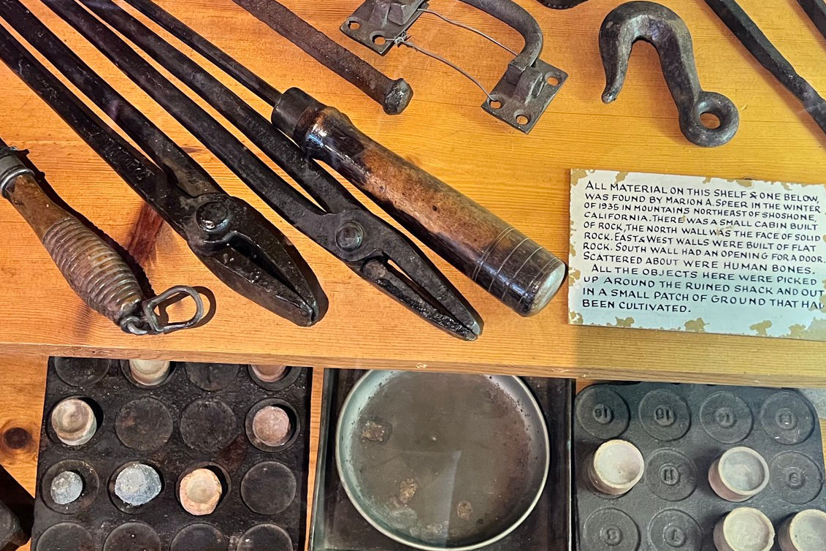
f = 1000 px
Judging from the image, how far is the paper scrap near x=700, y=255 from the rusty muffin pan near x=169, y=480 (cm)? 38.7 centimeters
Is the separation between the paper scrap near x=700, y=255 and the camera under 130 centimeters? yes
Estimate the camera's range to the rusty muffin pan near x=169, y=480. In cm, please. 70.6 centimeters
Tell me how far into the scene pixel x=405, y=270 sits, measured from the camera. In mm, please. 529 millimeters
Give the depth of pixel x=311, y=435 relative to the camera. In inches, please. 28.5 inches
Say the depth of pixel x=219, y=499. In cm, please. 70.5 centimeters
